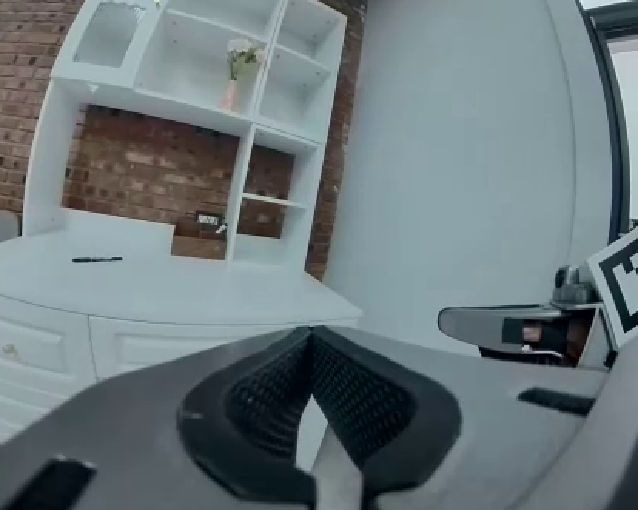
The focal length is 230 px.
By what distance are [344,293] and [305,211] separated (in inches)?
21.14

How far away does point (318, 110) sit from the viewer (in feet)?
2.84

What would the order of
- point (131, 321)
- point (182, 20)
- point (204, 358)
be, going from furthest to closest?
point (182, 20) → point (131, 321) → point (204, 358)

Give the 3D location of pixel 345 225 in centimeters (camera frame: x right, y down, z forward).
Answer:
(14.7, -15.6, 124.8)

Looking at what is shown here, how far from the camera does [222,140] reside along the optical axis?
92.7cm

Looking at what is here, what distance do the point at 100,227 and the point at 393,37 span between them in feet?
5.64

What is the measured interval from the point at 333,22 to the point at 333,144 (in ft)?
2.09

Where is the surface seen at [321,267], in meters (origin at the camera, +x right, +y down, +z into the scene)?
(0.014, 0.073, 1.367)

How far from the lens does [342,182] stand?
1.29 meters

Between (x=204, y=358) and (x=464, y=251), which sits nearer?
(x=204, y=358)

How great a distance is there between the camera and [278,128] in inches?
29.25

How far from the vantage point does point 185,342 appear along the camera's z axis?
0.42m

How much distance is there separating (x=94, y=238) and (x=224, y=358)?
965 mm

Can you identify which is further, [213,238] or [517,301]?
[213,238]

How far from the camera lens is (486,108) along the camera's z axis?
0.62 m

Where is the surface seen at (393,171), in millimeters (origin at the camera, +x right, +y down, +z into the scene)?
(344, -370, 987)

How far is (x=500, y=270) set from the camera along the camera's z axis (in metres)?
0.63

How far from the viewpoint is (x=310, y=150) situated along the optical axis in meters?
0.89

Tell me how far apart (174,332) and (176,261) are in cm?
36.2

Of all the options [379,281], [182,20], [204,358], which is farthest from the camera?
[379,281]

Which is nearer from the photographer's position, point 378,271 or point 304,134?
point 304,134

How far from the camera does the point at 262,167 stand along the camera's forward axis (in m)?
1.04

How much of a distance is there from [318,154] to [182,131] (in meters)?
0.62
